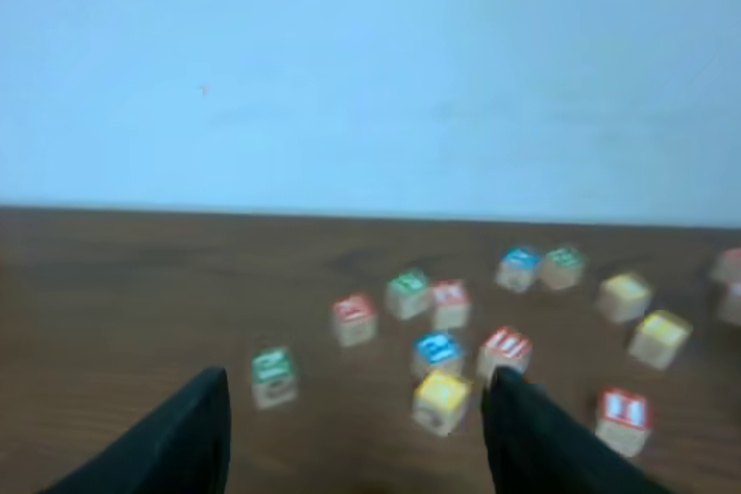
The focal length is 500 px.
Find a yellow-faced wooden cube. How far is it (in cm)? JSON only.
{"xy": [623, 299], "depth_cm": 47.0}
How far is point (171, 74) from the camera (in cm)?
57.7
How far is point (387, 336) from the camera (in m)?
0.469
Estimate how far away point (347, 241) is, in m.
0.603
